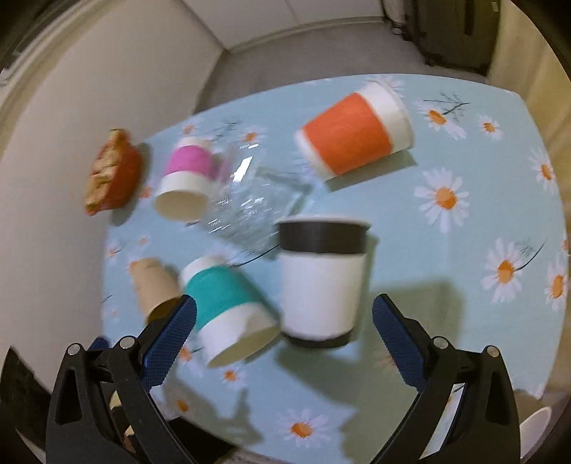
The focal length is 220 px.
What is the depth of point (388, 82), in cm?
20.2
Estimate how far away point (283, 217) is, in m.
0.224
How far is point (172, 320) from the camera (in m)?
0.084
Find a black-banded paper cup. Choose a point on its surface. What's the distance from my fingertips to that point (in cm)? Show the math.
Where the fingertips would meet: pixel (284, 297), depth ≈ 12.9 cm
Black-banded paper cup: pixel (324, 252), depth ≈ 13.9 cm
Forward = object depth - fingertip depth = 13.9 - 12.9 = 1.0 cm
Right of the fingertips ≈ 2.5 cm
Down from the fingertips ≈ -2.7 cm
Distance = √(forward² + right² + down²) = √(1.0² + 2.5² + (-2.7)²) = 3.8 cm
